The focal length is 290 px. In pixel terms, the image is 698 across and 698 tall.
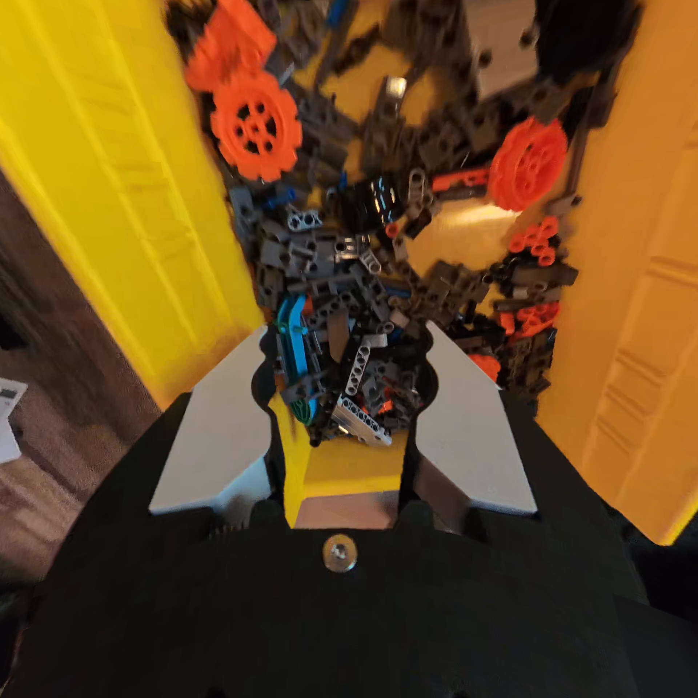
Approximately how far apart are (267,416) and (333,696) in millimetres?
55

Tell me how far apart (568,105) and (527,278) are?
8.0cm

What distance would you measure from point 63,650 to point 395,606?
0.162ft

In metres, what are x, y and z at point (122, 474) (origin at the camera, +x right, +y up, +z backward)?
(-0.052, -0.029, -0.067)

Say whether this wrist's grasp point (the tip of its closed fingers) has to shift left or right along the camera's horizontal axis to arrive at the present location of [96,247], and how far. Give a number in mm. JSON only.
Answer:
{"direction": "left", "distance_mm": 74}

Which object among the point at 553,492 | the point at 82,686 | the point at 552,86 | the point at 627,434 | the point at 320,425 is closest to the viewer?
the point at 82,686

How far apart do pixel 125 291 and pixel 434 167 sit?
13.8 centimetres

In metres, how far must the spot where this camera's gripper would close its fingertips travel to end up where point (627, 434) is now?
0.160

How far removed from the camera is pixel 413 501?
0.060 metres

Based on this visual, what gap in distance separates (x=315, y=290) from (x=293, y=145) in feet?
0.219

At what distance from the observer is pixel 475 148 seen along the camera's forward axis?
0.135 metres

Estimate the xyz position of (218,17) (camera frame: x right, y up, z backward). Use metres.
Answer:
(-0.052, 0.133, -0.117)

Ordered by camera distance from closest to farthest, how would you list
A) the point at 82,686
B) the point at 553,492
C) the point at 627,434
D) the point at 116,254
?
the point at 82,686 < the point at 553,492 < the point at 116,254 < the point at 627,434

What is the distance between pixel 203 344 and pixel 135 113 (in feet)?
0.280

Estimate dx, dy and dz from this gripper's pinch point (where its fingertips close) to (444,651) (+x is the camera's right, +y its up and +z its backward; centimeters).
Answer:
(1.4, -5.6, 11.3)

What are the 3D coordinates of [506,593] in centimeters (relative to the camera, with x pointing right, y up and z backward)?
(2.4, -3.8, -4.5)

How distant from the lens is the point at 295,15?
12.3 cm

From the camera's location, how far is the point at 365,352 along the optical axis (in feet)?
0.590

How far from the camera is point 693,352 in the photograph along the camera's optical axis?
0.118 metres

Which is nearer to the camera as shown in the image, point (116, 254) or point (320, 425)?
point (116, 254)

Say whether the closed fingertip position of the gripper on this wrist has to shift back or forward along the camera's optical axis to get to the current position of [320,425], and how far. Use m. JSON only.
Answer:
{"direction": "forward", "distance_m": 0.060}

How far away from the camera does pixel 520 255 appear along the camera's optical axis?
0.560 ft

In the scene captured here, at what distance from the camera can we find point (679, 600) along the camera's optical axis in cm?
28.2

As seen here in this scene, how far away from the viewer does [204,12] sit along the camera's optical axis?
12.3 cm

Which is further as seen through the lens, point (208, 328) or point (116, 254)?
point (208, 328)

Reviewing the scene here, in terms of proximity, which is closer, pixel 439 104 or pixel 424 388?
pixel 424 388

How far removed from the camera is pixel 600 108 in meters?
0.130
